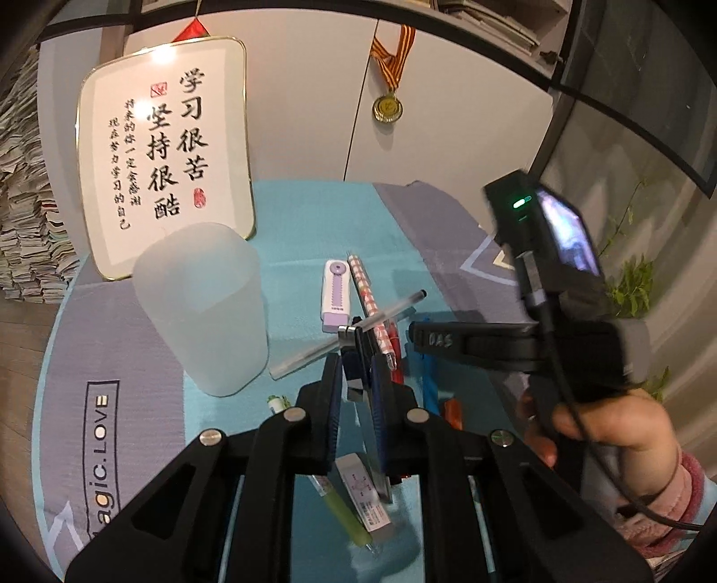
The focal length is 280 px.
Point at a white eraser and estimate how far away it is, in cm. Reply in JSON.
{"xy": [337, 276], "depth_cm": 24.9}
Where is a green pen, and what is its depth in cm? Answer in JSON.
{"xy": [354, 529], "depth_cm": 12.1}
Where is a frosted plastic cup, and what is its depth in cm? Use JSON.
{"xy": [197, 284], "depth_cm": 13.7}
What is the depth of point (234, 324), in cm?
12.9
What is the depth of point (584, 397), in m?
0.070
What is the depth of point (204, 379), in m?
0.146
